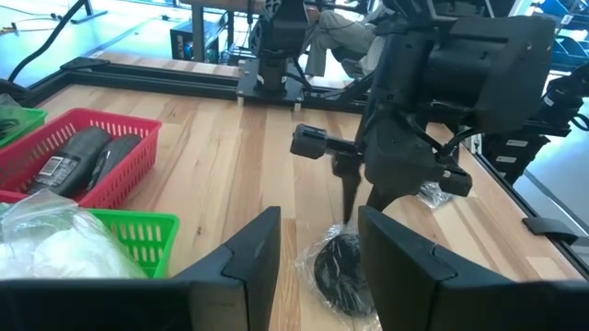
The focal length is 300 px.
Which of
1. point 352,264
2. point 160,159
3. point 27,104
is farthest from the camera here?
point 27,104

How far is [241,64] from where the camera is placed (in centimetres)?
68.7

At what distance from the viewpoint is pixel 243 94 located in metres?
0.541

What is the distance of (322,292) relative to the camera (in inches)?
10.62

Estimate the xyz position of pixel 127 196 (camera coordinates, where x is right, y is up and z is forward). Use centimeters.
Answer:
(-19.0, -3.2, 33.4)

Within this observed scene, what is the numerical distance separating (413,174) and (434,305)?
0.626ft

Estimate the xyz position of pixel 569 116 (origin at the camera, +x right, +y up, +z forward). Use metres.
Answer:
(0.563, 0.107, 0.608)

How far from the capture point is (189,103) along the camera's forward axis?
0.533 meters

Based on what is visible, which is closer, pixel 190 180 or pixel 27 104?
pixel 190 180

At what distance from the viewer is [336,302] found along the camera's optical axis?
26.4 cm

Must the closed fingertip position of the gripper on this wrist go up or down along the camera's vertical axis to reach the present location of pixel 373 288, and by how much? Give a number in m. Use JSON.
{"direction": "down", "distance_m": 0.017}

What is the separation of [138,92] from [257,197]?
13.75 inches

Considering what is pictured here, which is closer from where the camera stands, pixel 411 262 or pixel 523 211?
pixel 411 262

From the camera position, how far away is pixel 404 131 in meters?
0.258

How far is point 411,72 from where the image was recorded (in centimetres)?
24.1

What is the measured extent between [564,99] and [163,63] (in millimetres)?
851

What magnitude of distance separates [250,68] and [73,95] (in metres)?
0.329

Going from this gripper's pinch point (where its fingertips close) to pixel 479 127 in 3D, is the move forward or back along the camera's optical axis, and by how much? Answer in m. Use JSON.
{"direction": "forward", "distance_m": 0.103}

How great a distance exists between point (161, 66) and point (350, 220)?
551 mm

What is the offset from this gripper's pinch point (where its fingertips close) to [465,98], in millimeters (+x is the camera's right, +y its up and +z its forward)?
(111, 69, 102)

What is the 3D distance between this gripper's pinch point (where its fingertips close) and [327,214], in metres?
0.248

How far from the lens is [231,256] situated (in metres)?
0.067

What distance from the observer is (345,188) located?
1.024 ft

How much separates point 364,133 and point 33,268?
0.845 ft

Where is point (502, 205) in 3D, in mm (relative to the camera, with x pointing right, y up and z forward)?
(288, -52, 412)

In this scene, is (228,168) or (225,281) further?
(228,168)

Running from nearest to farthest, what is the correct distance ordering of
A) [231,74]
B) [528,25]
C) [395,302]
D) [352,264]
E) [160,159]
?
[395,302] → [528,25] → [352,264] → [160,159] → [231,74]
